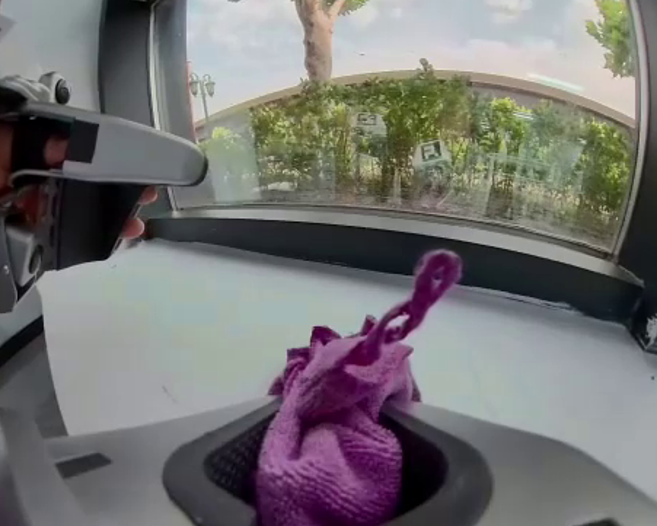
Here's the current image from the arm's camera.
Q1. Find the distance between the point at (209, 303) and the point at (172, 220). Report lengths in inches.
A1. about 12.4 in

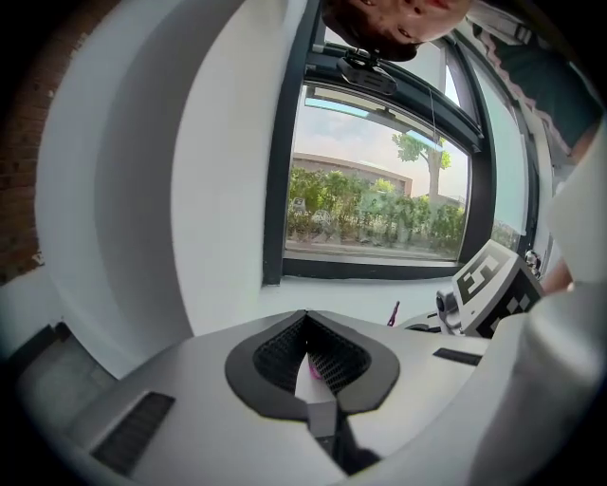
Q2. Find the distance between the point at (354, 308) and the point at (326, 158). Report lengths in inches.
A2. about 17.2 in

